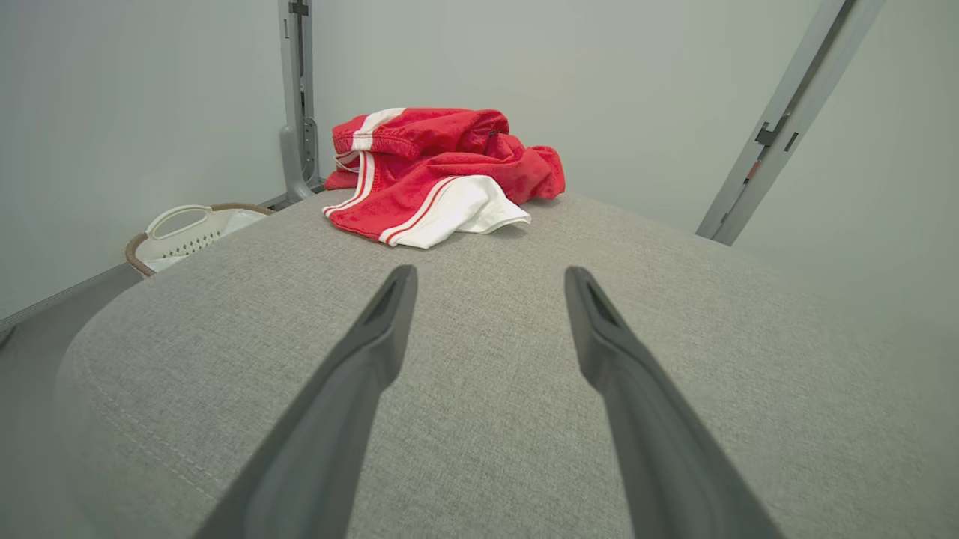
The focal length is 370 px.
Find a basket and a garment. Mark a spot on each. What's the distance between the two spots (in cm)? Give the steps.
Basket: at (180, 231), depth ~ 63.2 cm
Garment: at (441, 172), depth ~ 36.9 cm
Difference in the image plane ~ 49.6 cm
Depth difference = 63.2 - 36.9 = 26.3 cm
Total distance = sqrt(difference in the image plane**2 + depth difference**2) = sqrt(49.6**2 + 26.3**2) = 56.1 cm
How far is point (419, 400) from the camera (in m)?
0.21
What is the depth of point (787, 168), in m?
0.65
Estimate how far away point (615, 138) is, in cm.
72.7
